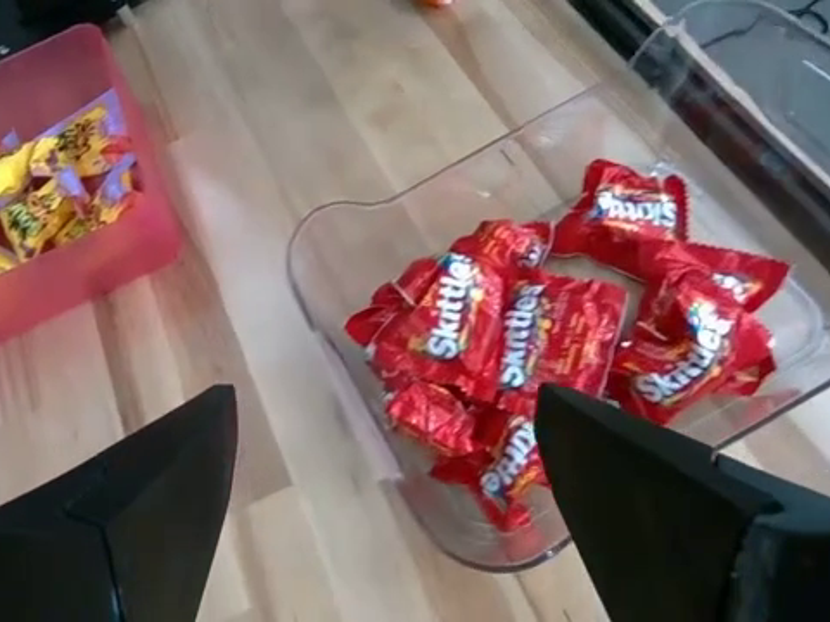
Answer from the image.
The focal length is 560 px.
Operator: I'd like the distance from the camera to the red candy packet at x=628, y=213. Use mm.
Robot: approximately 316 mm
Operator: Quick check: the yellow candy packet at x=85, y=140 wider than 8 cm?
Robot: no
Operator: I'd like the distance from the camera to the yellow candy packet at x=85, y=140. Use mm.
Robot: approximately 423 mm
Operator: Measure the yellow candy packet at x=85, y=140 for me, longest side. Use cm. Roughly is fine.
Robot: approximately 7 cm
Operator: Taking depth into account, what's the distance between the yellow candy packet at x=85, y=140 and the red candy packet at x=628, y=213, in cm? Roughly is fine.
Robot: approximately 38 cm
